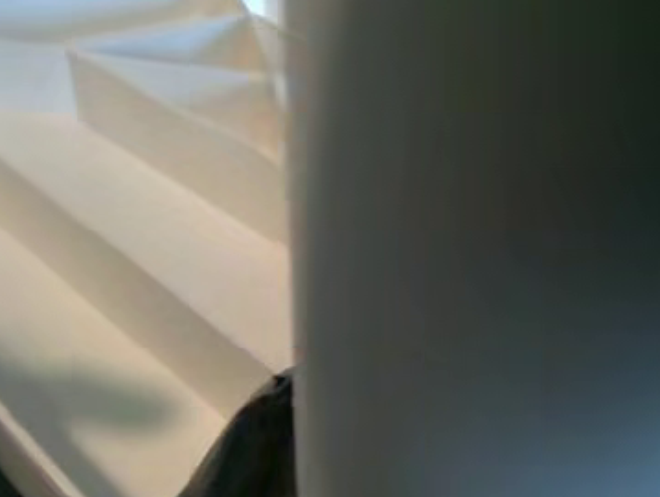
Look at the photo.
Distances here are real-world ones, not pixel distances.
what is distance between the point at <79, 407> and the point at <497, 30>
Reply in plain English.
~145 mm
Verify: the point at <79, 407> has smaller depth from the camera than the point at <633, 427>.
nope
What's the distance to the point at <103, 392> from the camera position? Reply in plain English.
Roughly 171 mm from the viewpoint.
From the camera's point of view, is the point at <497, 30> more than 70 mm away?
nope
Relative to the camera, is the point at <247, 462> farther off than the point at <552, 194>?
yep
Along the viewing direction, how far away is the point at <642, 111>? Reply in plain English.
It's about 43 mm away.
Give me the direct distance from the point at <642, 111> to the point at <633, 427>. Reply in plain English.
My estimate is 22 mm.
